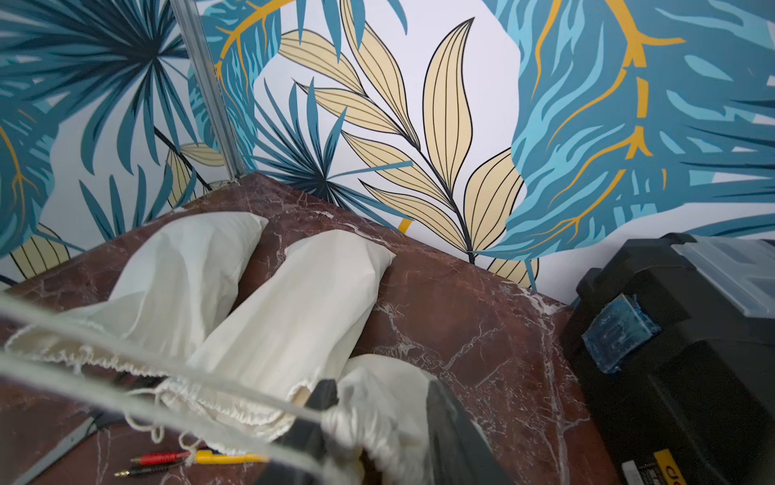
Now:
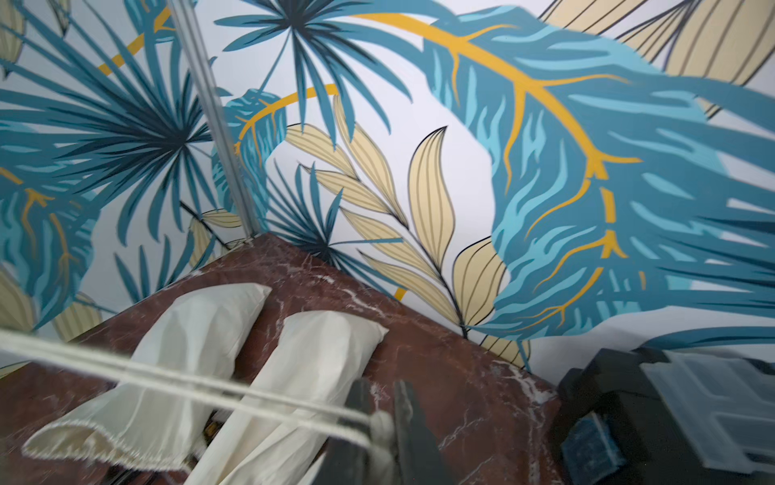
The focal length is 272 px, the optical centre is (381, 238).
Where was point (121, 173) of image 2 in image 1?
[80, 82]
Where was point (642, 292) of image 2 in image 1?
[661, 192]
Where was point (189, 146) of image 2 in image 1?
[161, 60]
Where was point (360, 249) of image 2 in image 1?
[363, 180]
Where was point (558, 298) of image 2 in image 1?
[574, 209]
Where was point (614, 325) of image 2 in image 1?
[627, 231]
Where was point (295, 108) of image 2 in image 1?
[291, 10]
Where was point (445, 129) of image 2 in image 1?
[471, 21]
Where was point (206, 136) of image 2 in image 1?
[181, 52]
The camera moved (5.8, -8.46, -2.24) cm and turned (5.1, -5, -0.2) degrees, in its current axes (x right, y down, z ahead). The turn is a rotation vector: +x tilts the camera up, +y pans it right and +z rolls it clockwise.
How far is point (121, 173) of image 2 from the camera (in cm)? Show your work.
In image 1: (80, 82)
Lens distortion: small, but non-square pixels can throw off triangulation
Estimated depth ≈ 56.3 cm
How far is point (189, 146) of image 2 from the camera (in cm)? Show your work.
In image 1: (161, 60)
Lens distortion: small, but non-square pixels can throw off triangulation
Estimated depth ≈ 65.0 cm
